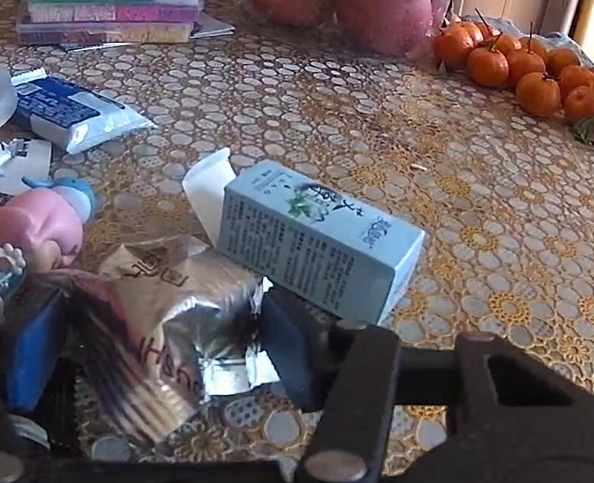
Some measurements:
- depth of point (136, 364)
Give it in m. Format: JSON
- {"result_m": 0.111}
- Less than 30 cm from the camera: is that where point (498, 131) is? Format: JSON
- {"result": false}
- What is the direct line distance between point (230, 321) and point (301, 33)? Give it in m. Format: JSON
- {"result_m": 0.375}
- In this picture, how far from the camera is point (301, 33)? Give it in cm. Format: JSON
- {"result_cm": 45.0}
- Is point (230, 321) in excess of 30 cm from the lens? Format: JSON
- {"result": false}
